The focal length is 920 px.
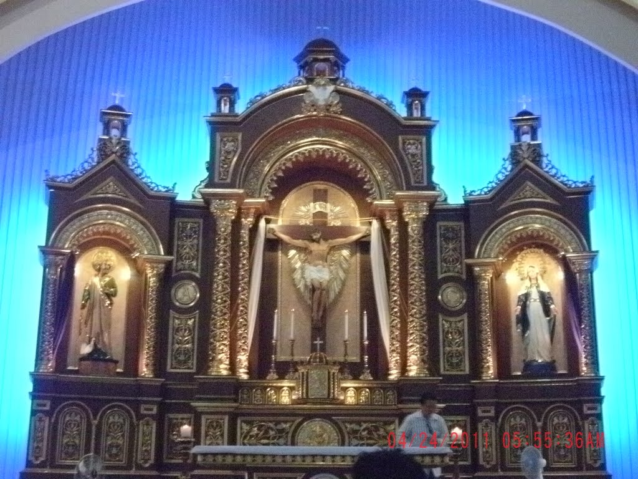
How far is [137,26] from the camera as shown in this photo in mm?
15164

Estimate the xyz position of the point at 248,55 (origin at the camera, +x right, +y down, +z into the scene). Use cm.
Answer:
(-116, -305, 1522)

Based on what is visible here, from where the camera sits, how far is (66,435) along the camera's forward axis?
12.4 metres

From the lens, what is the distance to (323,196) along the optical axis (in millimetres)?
14062

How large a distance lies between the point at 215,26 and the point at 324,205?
12.4 feet

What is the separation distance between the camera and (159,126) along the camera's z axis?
577 inches

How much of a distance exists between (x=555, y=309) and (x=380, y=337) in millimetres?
2526

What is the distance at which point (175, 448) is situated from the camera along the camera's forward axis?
41.2ft

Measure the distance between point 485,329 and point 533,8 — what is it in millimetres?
6360

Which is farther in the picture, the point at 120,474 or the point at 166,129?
the point at 166,129

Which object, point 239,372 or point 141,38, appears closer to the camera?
point 239,372

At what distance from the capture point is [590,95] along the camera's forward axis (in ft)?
47.8

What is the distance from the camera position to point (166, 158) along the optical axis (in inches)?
569

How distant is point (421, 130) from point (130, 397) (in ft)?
18.7

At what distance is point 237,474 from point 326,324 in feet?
9.18

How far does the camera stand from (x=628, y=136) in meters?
14.2

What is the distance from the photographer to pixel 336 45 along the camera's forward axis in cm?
1435

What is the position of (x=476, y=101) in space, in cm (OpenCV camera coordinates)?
(257, -224, 1491)

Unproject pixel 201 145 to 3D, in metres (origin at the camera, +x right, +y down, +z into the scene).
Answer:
(-1.86, -1.50, 14.56)

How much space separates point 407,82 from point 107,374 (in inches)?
264
